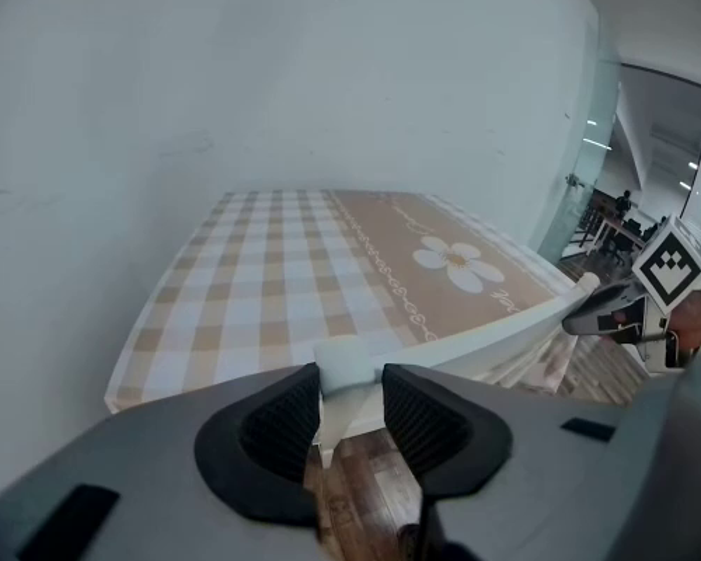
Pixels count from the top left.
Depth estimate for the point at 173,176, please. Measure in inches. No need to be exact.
That's 20in.
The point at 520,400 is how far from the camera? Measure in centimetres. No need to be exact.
6cm.
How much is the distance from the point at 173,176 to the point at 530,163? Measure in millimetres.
The distance is about 1721mm.
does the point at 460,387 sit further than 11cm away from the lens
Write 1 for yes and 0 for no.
0
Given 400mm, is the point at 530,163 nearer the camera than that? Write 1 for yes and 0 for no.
0
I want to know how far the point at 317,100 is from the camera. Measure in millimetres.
The depth is 516mm.
